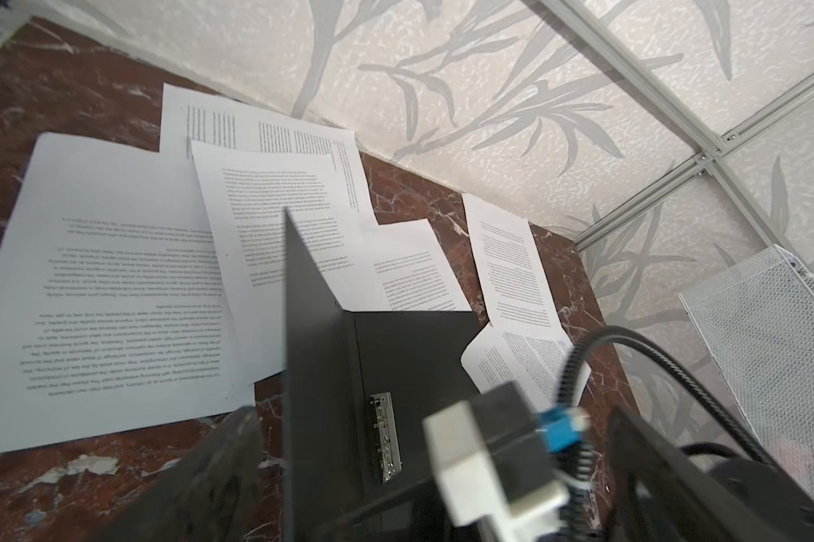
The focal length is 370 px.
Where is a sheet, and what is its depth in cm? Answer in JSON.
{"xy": [99, 349], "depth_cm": 33.0}
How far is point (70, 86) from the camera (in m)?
0.44
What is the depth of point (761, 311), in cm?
67.6
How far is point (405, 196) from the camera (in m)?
0.70
